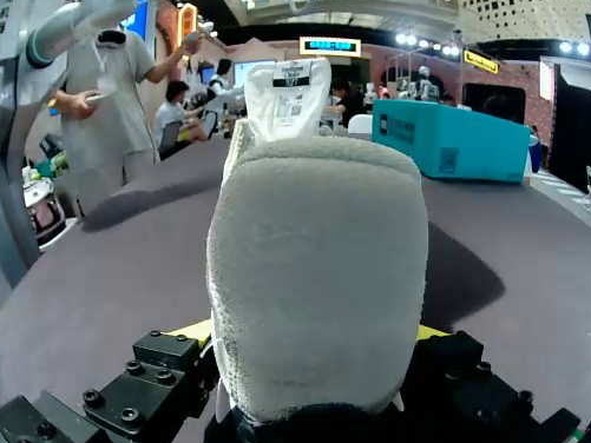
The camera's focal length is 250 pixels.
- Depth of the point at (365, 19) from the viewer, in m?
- 4.84 metres.
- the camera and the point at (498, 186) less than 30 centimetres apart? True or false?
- False.
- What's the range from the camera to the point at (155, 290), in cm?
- 18 centimetres.
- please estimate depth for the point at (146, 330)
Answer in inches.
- 6 inches.
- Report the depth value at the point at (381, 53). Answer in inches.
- 202 inches.
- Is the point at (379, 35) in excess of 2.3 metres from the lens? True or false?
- True.
